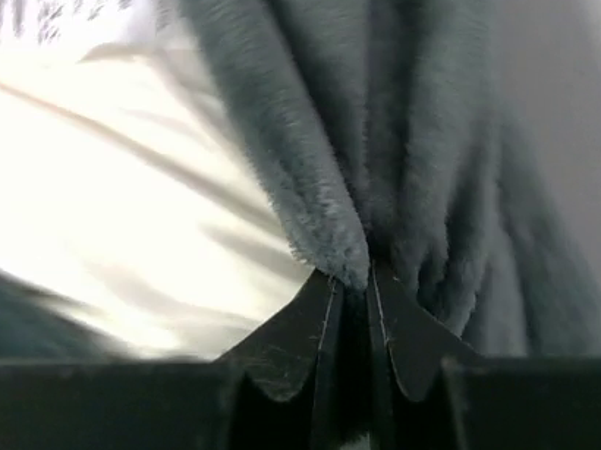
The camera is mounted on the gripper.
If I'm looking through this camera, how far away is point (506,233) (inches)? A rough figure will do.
6 in
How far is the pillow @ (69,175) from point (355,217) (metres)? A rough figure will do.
0.09 m
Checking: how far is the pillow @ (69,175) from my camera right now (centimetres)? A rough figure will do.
17 cm
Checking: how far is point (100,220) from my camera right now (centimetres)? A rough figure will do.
17 cm
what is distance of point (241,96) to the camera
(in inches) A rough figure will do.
5 in
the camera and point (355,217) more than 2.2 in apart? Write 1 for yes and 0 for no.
1
